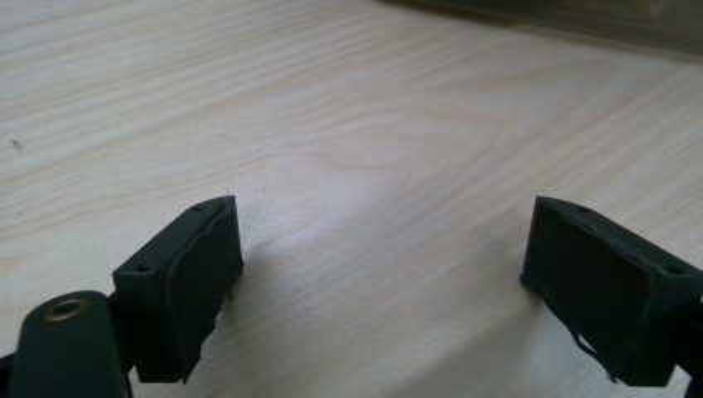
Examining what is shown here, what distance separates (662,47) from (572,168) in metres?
0.077

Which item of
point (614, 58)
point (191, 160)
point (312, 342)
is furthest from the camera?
point (614, 58)

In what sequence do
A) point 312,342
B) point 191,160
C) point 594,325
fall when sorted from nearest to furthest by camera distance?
point 594,325 < point 312,342 < point 191,160

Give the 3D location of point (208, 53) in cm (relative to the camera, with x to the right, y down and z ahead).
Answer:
(-5.8, -5.9, 14.5)

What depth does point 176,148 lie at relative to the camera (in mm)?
123

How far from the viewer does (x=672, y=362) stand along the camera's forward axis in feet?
0.199

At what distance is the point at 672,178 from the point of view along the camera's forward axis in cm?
11.6

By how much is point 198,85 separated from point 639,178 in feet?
0.517

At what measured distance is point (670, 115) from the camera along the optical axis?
0.128 metres

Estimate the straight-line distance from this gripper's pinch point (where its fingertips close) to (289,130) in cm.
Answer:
4.6

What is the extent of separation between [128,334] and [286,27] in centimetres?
13.3

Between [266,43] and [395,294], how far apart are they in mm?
112

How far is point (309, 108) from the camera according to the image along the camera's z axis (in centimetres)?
13.1

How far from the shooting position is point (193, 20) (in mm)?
154

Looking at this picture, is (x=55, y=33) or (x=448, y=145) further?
(x=55, y=33)

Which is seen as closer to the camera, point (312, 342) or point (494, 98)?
point (312, 342)

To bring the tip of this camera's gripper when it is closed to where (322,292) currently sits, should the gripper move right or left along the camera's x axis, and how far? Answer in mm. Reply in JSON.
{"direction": "left", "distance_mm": 18}

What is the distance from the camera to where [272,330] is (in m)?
0.095

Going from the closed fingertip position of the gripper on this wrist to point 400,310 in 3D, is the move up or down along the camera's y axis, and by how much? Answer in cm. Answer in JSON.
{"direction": "down", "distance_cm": 2.3}

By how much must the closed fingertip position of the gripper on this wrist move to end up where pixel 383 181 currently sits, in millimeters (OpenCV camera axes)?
(1, -13, 3)

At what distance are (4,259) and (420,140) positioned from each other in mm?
133

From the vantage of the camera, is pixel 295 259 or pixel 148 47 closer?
pixel 295 259

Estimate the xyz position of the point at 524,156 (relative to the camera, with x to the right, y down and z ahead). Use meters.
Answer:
(0.058, -0.014, 0.120)

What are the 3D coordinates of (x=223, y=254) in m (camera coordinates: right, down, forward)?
(-0.029, 0.012, 0.080)

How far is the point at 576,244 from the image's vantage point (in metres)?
0.074

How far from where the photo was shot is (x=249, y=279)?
0.102m

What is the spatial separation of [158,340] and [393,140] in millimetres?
91
